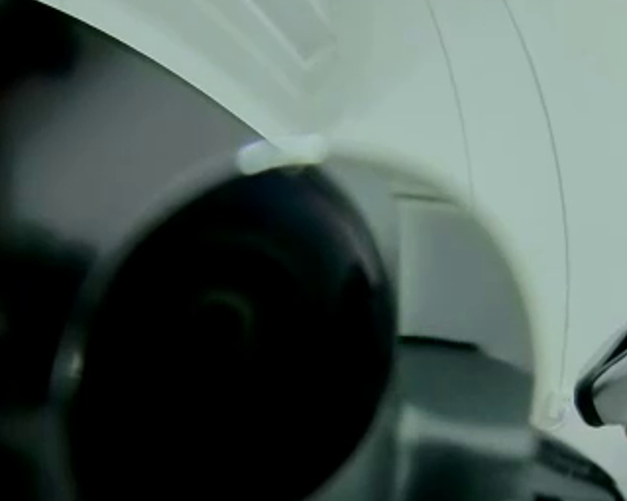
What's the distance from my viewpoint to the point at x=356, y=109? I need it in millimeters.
About 1153 millimeters.
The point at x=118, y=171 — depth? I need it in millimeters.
About 187 millimeters.
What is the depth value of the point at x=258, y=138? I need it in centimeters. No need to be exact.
Approximately 37 centimeters.
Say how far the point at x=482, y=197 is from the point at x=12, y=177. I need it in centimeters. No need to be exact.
111 centimeters
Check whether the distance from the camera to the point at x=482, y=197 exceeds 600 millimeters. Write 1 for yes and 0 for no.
1
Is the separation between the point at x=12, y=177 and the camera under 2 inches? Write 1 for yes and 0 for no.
0
